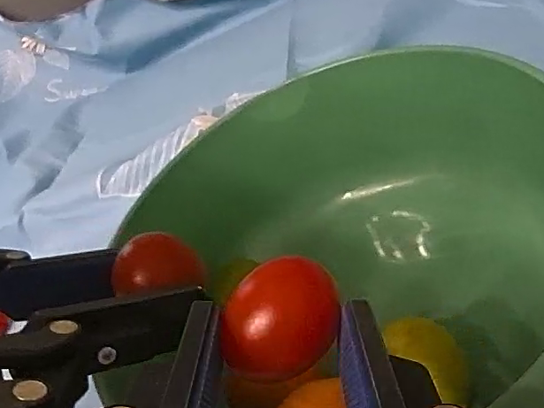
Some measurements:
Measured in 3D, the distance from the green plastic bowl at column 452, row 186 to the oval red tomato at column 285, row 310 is 7 in.
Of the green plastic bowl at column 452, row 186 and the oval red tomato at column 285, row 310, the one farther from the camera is the green plastic bowl.
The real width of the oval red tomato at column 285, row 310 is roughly 1 in.
